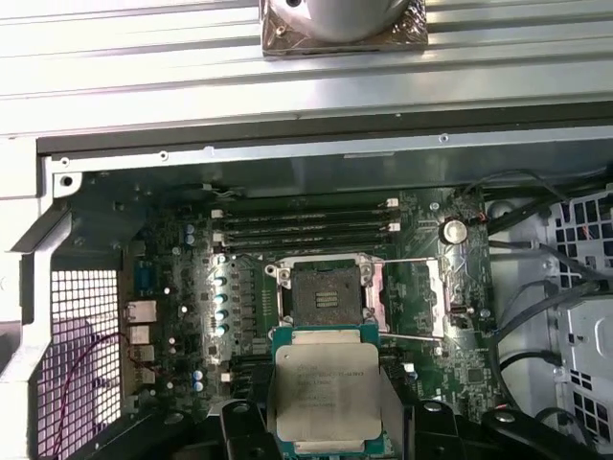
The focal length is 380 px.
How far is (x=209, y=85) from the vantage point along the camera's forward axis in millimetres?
370

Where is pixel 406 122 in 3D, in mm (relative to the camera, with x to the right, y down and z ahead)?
(50, -55, 185)

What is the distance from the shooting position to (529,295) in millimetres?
337

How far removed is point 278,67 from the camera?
0.368 metres

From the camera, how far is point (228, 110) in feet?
1.198

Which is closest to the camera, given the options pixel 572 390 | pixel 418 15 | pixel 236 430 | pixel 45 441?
pixel 236 430

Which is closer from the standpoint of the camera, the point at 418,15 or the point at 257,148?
the point at 257,148

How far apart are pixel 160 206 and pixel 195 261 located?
5.8cm

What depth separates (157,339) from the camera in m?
0.316

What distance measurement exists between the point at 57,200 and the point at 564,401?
0.413m

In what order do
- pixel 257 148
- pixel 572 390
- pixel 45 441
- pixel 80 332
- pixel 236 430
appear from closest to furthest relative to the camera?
pixel 236 430 < pixel 257 148 < pixel 45 441 < pixel 80 332 < pixel 572 390

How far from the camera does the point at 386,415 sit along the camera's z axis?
140 millimetres

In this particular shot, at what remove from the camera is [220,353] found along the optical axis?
0.325 meters

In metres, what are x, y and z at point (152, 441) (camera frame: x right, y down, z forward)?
(-0.039, 0.053, 0.096)

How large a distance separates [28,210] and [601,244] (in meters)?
0.373

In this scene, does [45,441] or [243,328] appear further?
[243,328]

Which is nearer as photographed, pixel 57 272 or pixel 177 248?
pixel 57 272

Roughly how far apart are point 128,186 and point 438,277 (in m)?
0.254

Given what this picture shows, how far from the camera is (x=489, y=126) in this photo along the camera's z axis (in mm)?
184

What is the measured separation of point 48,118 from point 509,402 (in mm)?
378

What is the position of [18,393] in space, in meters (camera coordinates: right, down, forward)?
(-0.140, 0.078, 0.184)

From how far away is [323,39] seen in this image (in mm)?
357

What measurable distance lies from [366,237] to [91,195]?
0.688 ft
